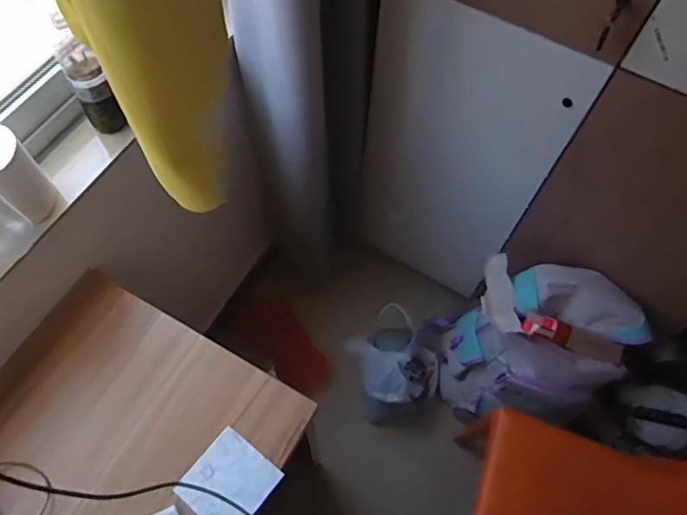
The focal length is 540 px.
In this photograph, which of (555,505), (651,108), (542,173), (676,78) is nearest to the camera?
(676,78)

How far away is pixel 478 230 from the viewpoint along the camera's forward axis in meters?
1.333

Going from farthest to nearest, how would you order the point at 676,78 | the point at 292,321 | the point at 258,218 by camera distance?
the point at 292,321, the point at 258,218, the point at 676,78

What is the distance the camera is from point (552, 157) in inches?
41.33

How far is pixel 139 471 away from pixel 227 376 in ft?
0.622

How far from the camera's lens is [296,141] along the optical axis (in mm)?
1107

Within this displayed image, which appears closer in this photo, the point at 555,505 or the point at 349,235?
the point at 555,505

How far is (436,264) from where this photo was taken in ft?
5.195

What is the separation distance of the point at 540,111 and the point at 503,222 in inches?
12.70

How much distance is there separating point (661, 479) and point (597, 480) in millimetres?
123

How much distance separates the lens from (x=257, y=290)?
1615mm

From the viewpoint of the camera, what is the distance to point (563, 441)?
1.203 meters

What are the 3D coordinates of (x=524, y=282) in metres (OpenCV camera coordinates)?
(0.443, 0.062, 1.329)

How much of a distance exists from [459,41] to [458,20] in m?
0.040

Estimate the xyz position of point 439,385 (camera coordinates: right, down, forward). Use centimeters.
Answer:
(29.4, 39.1, 165.5)

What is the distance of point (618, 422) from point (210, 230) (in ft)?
4.076

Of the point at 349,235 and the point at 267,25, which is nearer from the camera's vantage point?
the point at 267,25

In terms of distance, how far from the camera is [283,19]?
86.5 cm

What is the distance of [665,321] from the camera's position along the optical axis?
4.411ft

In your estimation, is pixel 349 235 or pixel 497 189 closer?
pixel 497 189

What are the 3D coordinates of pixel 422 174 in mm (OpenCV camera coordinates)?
(193, -202, 1328)

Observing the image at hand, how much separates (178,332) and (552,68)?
787 millimetres

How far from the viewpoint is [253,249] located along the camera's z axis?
154.3 cm
